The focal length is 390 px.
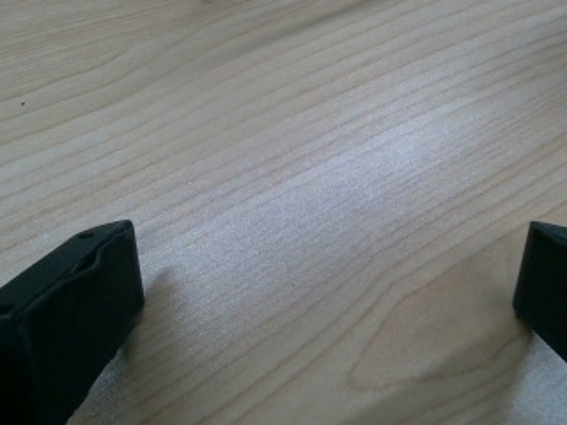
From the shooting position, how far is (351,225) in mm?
105

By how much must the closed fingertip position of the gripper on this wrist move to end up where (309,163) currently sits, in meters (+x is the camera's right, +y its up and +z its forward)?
(-0.004, 0.022, 0.000)

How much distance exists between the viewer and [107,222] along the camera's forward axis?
4.16 inches

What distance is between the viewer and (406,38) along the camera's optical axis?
0.138 metres

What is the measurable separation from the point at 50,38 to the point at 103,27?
0.062 ft

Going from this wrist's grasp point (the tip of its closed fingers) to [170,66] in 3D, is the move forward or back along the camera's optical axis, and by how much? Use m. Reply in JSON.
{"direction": "forward", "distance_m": 0.019}

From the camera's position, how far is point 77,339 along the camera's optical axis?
64 mm

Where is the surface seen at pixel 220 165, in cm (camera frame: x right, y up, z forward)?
(-1.9, 1.4, 11.4)

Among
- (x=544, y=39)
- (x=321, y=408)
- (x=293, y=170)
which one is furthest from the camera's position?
(x=544, y=39)

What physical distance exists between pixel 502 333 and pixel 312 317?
4.6 cm

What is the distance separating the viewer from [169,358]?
3.54 inches

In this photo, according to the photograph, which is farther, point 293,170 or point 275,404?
point 293,170

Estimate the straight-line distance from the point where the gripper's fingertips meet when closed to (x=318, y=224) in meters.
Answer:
0.010

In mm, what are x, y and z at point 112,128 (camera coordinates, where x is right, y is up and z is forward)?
(-53, 26, 120)

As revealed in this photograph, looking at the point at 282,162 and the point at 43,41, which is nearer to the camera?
the point at 282,162

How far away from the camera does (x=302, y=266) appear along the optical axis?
10.0 cm

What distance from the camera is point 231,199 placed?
109mm

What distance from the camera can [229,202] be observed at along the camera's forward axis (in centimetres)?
10.8

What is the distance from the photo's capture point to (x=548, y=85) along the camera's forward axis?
0.417 feet

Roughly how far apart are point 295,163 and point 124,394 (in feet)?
0.239

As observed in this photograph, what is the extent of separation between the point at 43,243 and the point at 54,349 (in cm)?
5.4

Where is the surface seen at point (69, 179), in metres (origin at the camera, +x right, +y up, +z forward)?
(-0.062, 0.010, 0.112)

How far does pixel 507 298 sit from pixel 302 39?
10.6 centimetres

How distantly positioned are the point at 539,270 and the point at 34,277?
3.68 inches

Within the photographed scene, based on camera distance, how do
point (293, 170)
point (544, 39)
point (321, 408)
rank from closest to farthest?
point (321, 408), point (293, 170), point (544, 39)

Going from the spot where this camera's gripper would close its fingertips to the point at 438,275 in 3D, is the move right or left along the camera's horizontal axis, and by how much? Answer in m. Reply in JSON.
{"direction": "right", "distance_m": 0.029}

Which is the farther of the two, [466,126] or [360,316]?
[466,126]
